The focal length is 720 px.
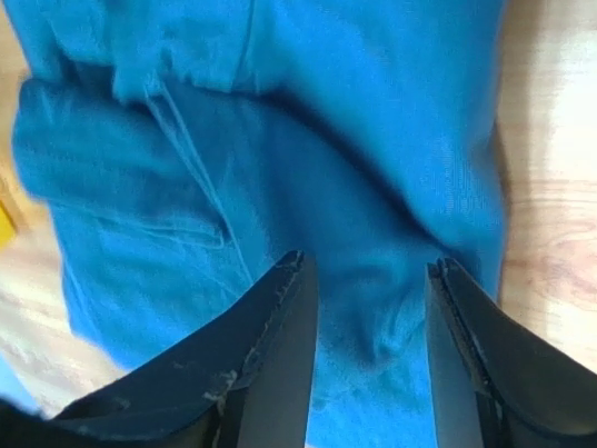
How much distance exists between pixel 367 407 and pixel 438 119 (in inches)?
4.76

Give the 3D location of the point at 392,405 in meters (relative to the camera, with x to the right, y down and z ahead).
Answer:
(0.033, 0.063, 0.250)

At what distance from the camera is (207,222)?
0.802ft

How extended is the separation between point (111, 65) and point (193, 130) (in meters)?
0.051

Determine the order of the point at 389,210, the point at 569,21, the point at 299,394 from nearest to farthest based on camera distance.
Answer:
the point at 299,394, the point at 569,21, the point at 389,210

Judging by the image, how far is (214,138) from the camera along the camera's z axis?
0.226 metres

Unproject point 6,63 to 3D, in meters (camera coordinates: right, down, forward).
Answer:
(-0.146, -0.081, 0.372)

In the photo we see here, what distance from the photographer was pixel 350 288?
21.6 centimetres

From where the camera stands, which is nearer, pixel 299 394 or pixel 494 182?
pixel 299 394

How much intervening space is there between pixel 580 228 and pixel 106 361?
0.451 metres

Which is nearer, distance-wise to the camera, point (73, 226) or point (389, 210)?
point (389, 210)

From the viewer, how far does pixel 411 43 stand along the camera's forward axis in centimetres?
17.2

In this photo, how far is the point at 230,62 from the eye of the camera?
219 mm

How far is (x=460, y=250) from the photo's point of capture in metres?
0.205

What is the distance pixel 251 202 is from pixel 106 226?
0.098m

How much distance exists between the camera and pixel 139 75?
24.6cm

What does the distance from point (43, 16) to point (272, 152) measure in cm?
10.7

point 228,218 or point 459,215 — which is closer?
point 459,215

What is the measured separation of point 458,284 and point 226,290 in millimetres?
166

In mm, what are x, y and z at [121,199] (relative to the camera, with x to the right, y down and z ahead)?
(-63, -9, 268)

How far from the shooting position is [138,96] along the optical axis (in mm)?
254

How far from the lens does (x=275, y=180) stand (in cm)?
21.9

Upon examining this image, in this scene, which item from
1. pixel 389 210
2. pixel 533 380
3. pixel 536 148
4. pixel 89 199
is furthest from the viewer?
pixel 89 199
